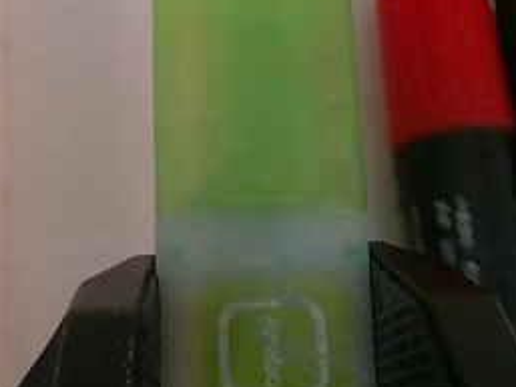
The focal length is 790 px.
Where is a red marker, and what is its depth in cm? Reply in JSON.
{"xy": [444, 75], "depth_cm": 11.3}
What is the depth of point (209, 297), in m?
0.087
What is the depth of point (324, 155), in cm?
9.1
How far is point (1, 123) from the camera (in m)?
0.123
